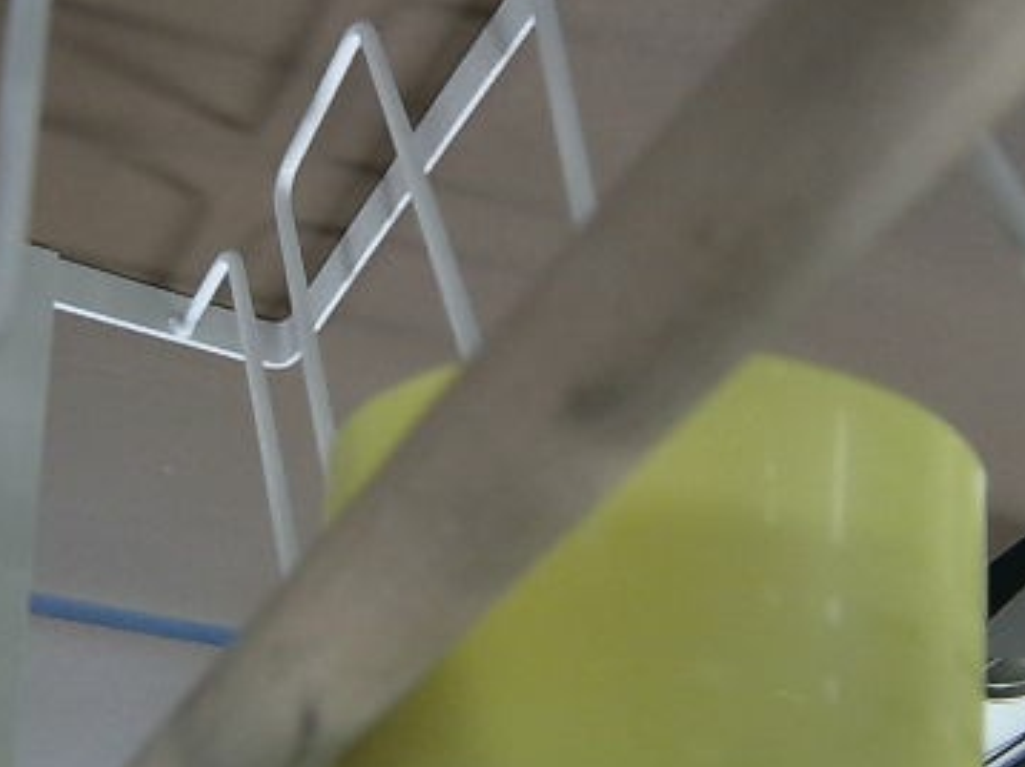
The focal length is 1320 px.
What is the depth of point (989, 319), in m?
0.357
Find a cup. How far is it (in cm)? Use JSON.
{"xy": [662, 714], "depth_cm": 10.2}
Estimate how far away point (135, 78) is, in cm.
26.3
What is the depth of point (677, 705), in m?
0.102
